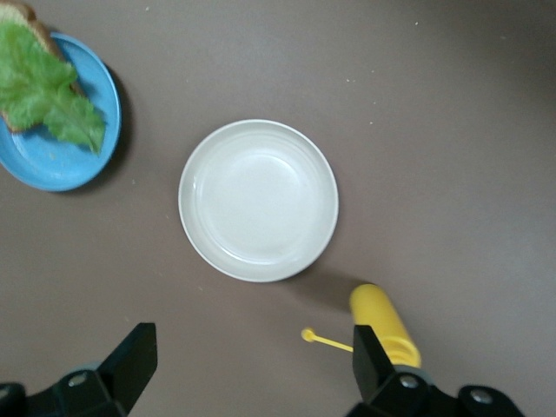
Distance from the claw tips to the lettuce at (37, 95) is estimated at 0.43 m.
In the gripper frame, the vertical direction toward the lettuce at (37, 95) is up.
